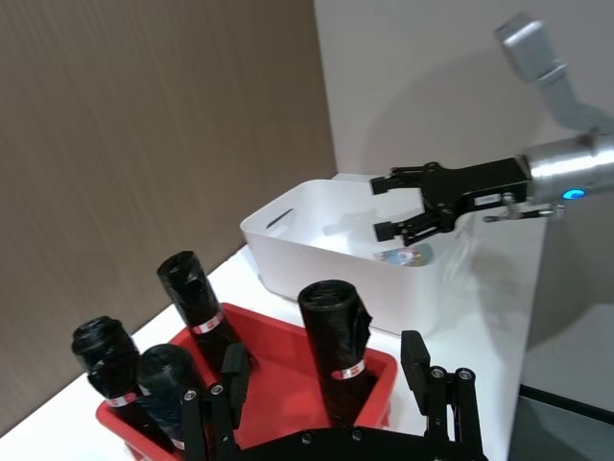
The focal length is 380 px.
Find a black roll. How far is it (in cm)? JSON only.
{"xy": [336, 316], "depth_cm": 29.2}
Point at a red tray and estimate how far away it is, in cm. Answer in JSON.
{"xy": [284, 405], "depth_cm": 40.5}
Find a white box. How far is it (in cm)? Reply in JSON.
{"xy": [312, 235], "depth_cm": 69.4}
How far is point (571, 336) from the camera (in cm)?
92.2
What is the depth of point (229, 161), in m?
0.68
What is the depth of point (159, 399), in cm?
25.3
